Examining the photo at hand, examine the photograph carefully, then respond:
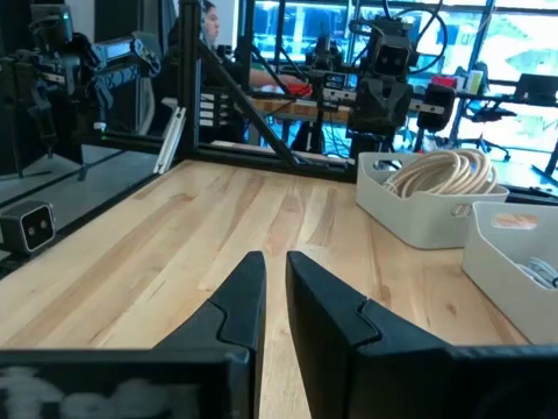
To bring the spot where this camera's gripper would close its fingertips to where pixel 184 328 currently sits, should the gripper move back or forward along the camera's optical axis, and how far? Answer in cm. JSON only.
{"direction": "back", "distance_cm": 4.5}

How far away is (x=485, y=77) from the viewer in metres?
4.040

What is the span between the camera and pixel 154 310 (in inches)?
13.46

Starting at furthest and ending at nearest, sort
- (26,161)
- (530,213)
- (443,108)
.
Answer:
(26,161)
(443,108)
(530,213)

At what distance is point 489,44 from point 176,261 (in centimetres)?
471.0

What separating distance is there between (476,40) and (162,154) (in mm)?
4394

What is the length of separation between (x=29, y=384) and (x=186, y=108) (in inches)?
30.07

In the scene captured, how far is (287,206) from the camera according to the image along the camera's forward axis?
606 mm

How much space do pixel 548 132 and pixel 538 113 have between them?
23.6 centimetres

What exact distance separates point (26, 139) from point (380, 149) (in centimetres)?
280.8

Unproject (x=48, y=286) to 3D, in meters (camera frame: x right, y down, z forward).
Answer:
(-0.226, 0.076, 0.350)

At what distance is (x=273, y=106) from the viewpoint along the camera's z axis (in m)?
1.785

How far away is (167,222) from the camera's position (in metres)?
0.507

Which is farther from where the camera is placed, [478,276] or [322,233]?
[322,233]

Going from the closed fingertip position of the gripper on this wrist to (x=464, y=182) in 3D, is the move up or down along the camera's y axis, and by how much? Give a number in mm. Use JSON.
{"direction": "up", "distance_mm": 53}

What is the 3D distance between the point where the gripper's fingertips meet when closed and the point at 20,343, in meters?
0.284

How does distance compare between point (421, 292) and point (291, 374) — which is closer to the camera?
point (291, 374)

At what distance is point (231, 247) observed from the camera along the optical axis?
0.467m

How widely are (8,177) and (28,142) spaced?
0.296 metres

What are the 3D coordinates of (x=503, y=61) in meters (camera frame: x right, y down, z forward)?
(2.346, -1.554, 4.127)

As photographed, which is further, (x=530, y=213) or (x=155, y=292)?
(x=530, y=213)

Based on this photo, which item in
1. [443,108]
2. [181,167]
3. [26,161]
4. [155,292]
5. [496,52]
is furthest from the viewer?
[496,52]

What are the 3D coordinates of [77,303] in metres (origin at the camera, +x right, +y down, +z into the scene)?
(-0.188, 0.087, 0.336)

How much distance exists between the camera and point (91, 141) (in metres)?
0.821

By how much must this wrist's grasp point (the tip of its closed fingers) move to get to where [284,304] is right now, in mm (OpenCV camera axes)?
(3, 76, 266)

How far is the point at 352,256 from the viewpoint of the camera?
0.481 m

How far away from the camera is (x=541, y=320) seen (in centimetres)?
33.7
